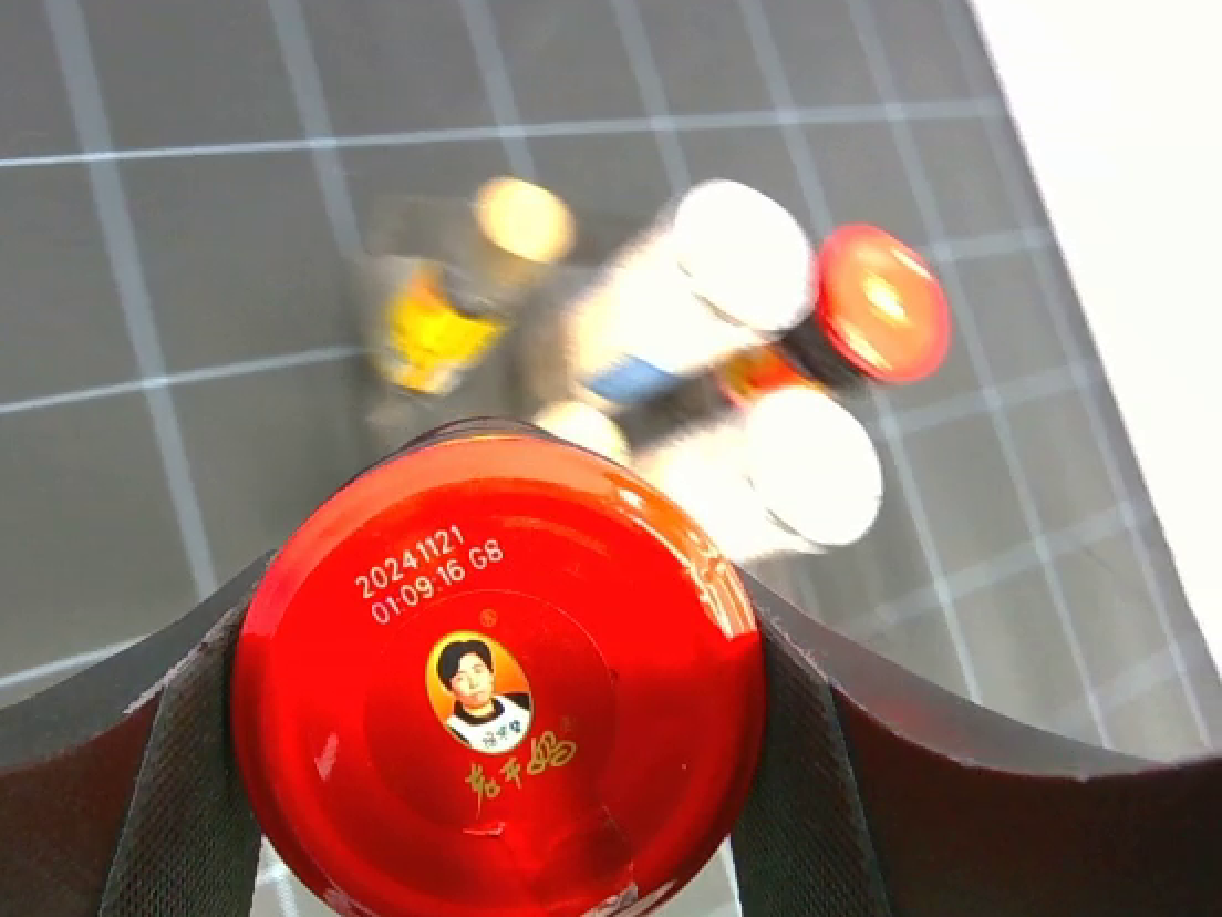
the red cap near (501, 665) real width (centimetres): 6.5
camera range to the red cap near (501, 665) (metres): 0.104
